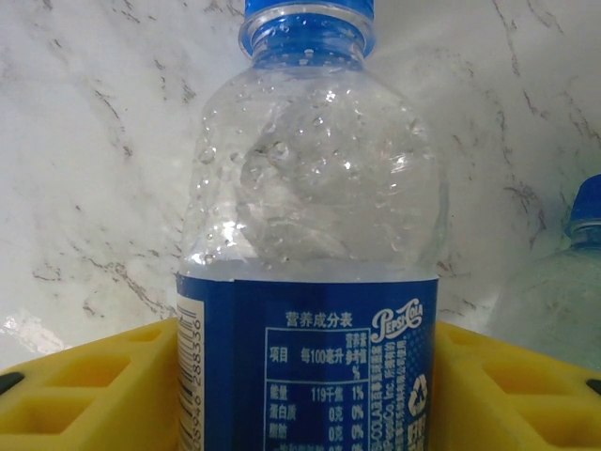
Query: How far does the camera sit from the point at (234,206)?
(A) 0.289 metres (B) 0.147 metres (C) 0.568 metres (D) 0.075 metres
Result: D
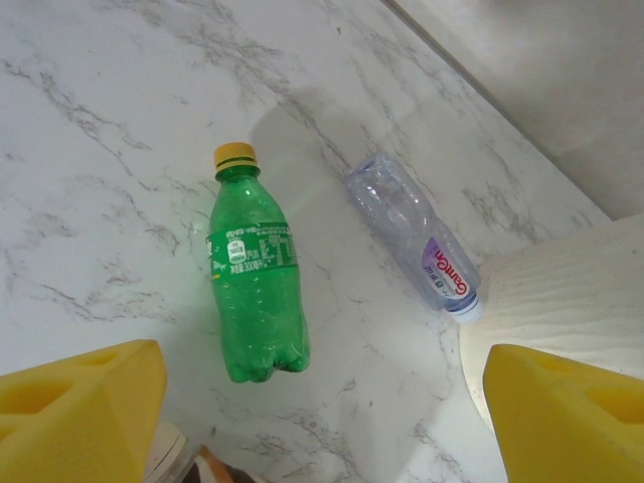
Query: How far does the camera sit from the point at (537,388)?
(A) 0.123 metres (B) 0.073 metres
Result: B
